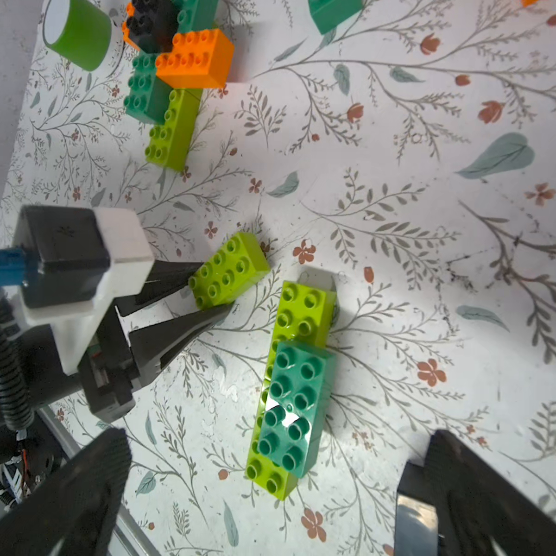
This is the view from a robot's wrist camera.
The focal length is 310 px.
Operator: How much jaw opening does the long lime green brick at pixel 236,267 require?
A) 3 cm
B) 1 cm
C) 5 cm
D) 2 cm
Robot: A)
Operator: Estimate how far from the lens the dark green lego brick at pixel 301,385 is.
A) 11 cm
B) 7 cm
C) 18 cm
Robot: C)
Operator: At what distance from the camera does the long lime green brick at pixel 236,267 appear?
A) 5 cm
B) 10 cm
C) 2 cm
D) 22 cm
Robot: D)
